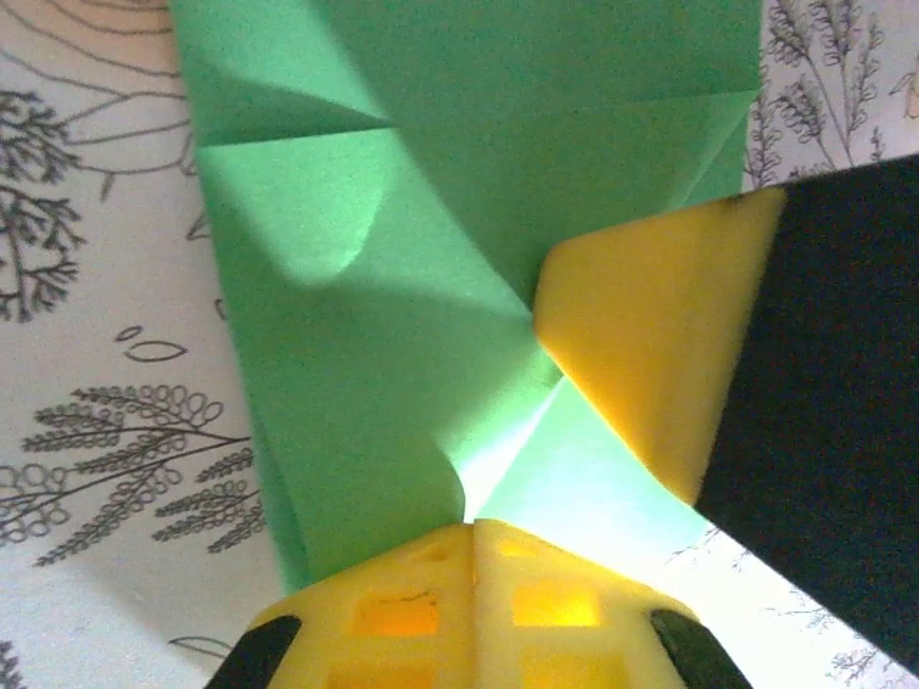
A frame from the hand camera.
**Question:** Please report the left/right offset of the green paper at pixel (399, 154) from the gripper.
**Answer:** left 0.01 m

